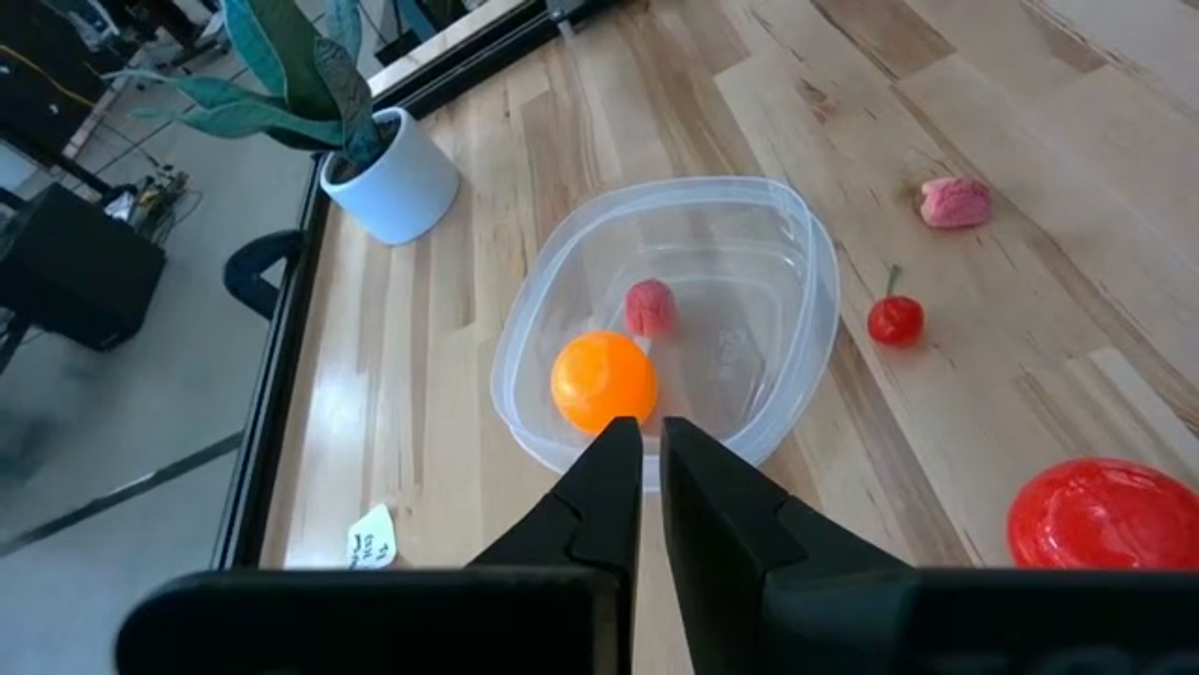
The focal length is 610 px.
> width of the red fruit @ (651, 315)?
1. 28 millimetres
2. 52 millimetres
1
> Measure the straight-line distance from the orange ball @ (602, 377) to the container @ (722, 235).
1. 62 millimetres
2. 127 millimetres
2
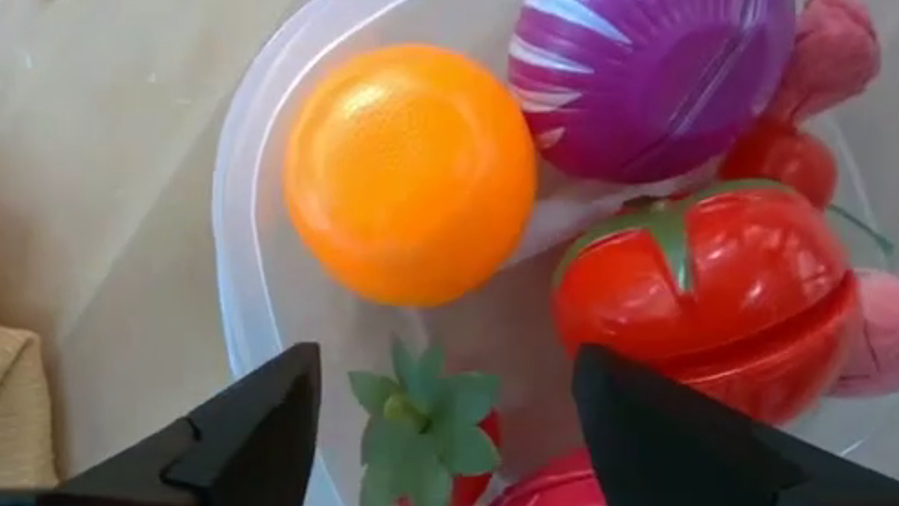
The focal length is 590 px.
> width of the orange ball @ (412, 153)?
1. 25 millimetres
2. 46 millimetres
2
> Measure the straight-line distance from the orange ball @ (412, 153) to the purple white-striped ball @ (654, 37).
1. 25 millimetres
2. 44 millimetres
2
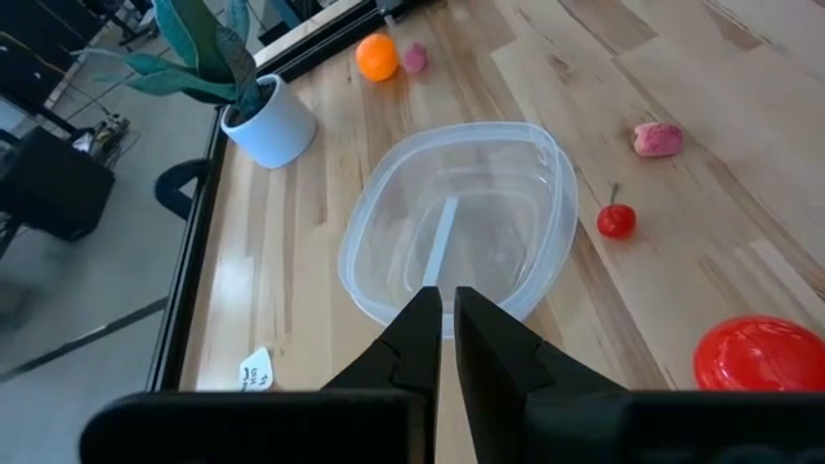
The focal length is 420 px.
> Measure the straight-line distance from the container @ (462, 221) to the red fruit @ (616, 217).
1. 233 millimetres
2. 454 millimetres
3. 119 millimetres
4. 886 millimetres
3
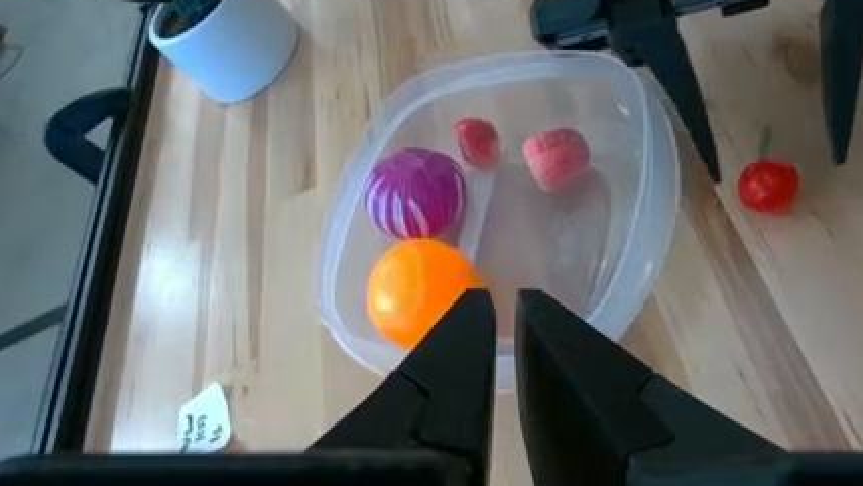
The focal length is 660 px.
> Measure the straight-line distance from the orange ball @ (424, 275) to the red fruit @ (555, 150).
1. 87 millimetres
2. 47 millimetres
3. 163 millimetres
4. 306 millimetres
1
